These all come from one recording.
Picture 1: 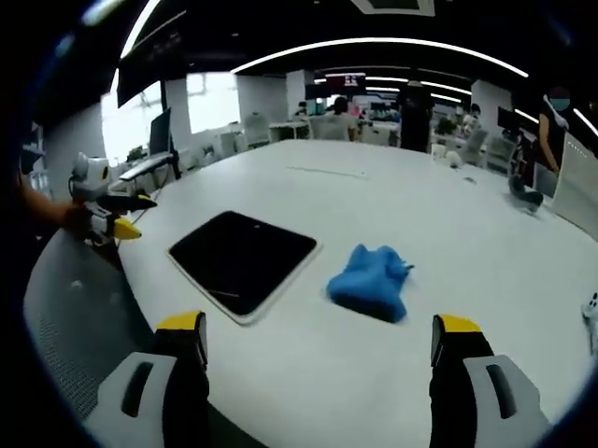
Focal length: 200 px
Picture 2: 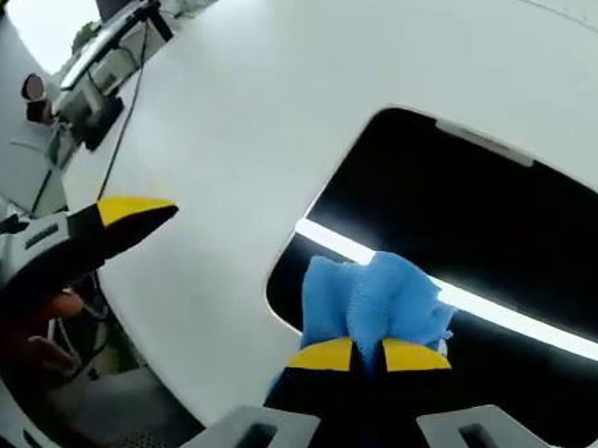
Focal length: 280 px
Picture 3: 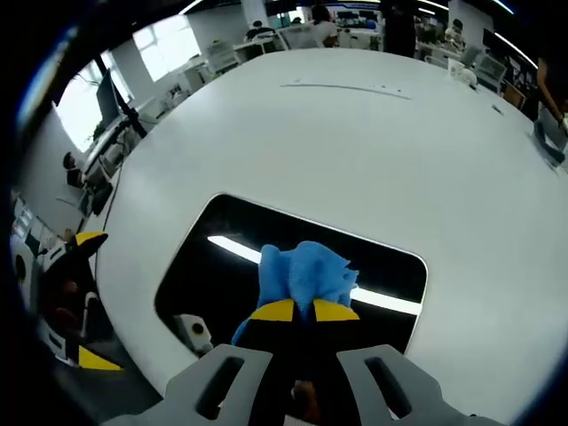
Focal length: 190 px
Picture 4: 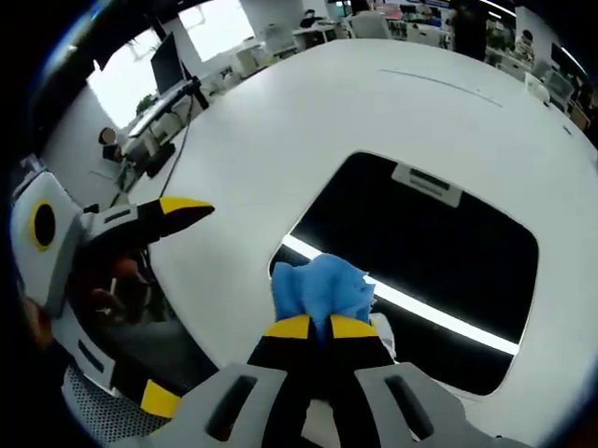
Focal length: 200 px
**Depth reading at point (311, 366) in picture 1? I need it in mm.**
Approx. 143 mm.

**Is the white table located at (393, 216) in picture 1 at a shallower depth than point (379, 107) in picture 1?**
Yes.

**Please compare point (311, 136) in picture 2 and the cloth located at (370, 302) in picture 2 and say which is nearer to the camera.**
The cloth located at (370, 302) in picture 2.

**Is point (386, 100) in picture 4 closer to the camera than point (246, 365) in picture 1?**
No.

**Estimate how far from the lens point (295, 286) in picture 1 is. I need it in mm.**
Approx. 226 mm.

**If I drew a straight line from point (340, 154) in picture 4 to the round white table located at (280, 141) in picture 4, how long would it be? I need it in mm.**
Approx. 93 mm.

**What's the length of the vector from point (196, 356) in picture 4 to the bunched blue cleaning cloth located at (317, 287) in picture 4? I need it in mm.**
Approx. 148 mm.

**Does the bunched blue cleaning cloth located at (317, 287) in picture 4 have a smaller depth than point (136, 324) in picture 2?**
Yes.

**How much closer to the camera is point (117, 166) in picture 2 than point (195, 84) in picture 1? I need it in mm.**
3097 mm.

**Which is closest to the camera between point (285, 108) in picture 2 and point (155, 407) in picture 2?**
Point (155, 407) in picture 2.

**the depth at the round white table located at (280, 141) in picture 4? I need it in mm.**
Approx. 251 mm.

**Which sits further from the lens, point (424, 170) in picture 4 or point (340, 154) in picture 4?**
Point (340, 154) in picture 4.

